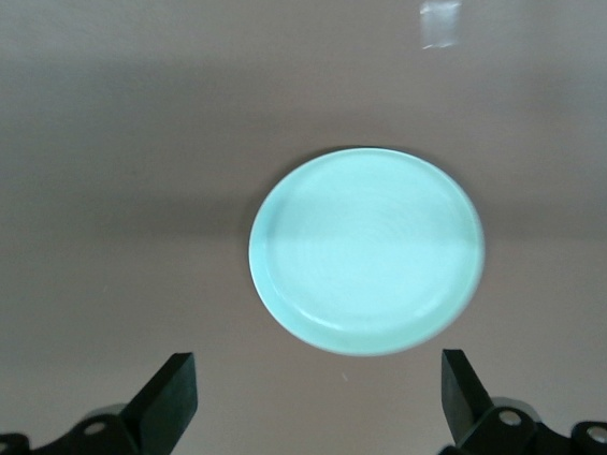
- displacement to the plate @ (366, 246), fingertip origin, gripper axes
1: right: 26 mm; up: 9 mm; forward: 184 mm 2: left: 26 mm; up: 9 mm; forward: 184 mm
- 1
